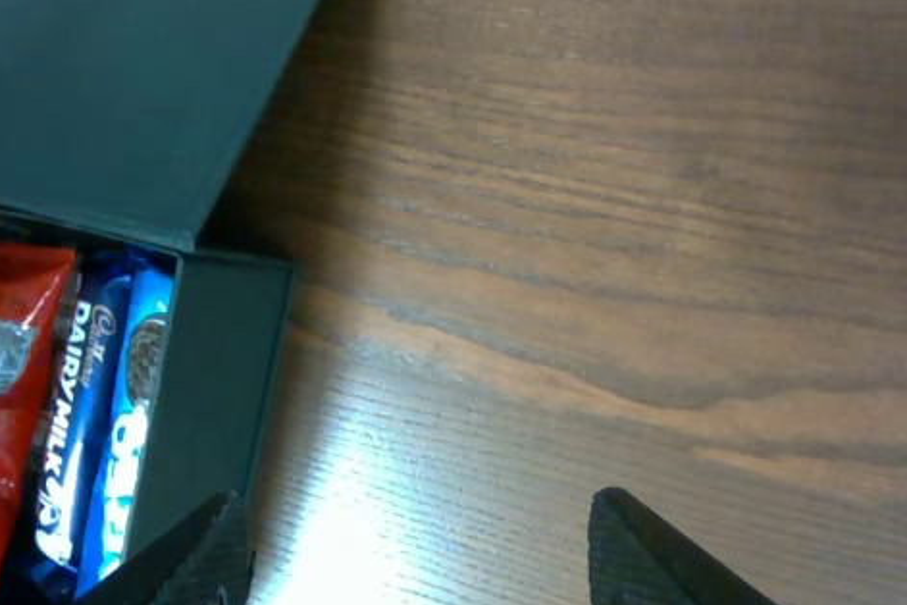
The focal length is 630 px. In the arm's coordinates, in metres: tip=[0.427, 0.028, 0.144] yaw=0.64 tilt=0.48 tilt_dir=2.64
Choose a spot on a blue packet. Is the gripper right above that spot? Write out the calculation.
Blue packet: pixel (79, 407)
Spot straight below the gripper: (494, 398)
Error right in the picture ≈ -0.159 m
Error up in the picture ≈ -0.005 m
Picture right, in the arm's axes = (cos(yaw), sin(yaw)) = (cos(0.64), sin(0.64)) = (0.802, 0.597)
Picture up, in the arm's axes = (-sin(yaw), cos(yaw)) = (-0.597, 0.802)
Move = error right · picture right + error up · picture up = -0.159 · (0.802, 0.597) + (-0.005) · (-0.597, 0.802) = (-0.125, -0.099) m
New position = tip + move = (0.427, 0.028) + (-0.125, -0.099) = (0.302, -0.071) m
Distance to move = √((-0.125)² + (-0.099)²) = 0.159 m
Lined up (within 0.02 m)? 0.159 ≥ 0.02, so no
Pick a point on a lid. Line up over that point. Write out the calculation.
Lid: pixel (45, 89)
Spot straight below the gripper: (494, 398)
Error right in the picture ≈ -0.151 m
Error up in the picture ≈ 0.111 m
Picture right, in the arm's axes = (cos(yaw), sin(yaw)) = (cos(0.64), sin(0.64)) = (0.802, 0.597)
Picture up, in the arm's axes = (-sin(yaw), cos(yaw)) = (-0.597, 0.802)
Move = error right · picture right + error up · picture up = -0.151 · (0.802, 0.597) + 0.111 · (-0.597, 0.802) = (-0.187, -0.001) m
New position = tip + move = (0.427, 0.028) + (-0.187, -0.001) = (0.240, 0.027) m
Distance to move = √((-0.187)² + (-0.001)²) = 0.187 m
Lined up already (within 0.02 m)? 0.187 ≥ 0.02, so no
